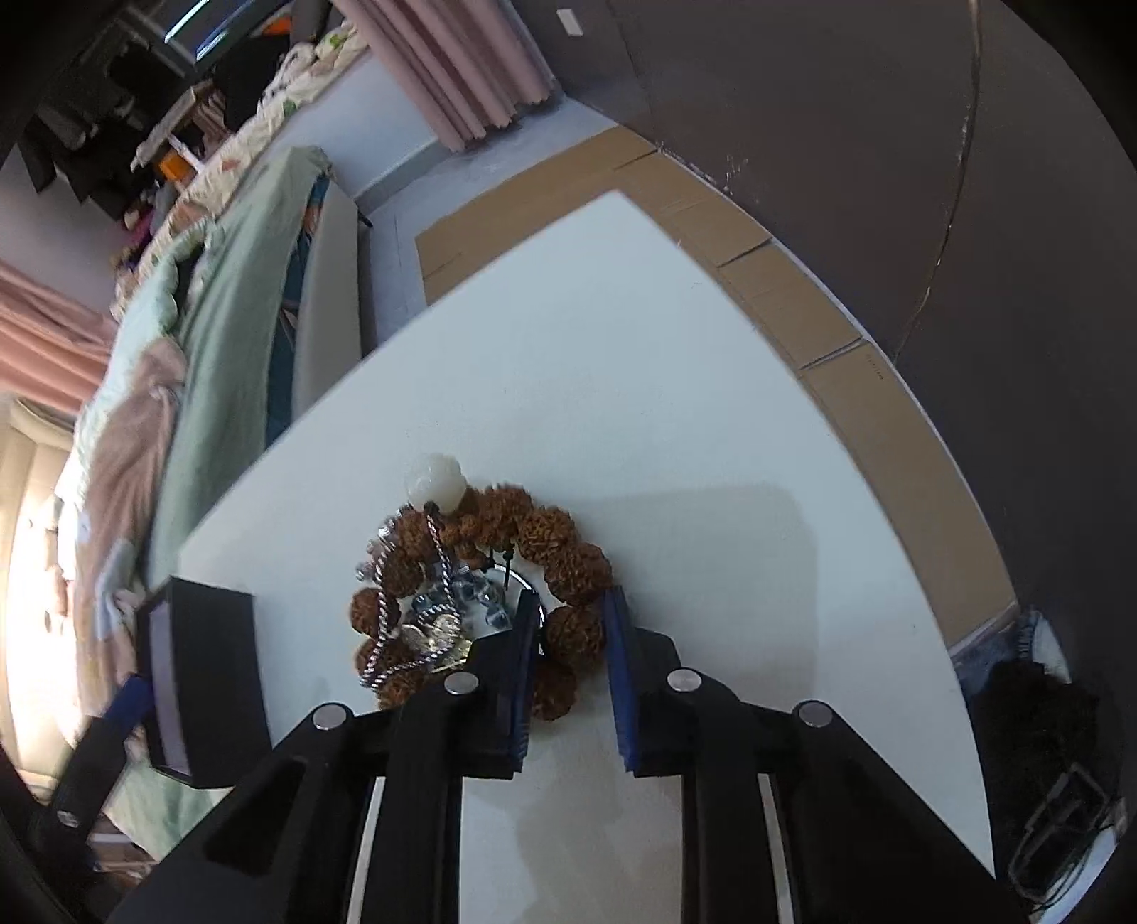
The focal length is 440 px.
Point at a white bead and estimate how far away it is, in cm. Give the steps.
Pixel: (435, 482)
Opposite edges: (408, 476), (468, 490)
Size in the image = √((468 − 408)² + (490 − 476)²) = 62 px
Actual size ≈ 1.8 cm
Depth = focal length × actual size / size in the image = 440 × 1.8 / 62 = 12.8 cm
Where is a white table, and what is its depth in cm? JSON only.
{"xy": [640, 399], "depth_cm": 14.4}
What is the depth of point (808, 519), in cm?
11.1
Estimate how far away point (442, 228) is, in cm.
101.8
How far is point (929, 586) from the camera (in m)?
0.406
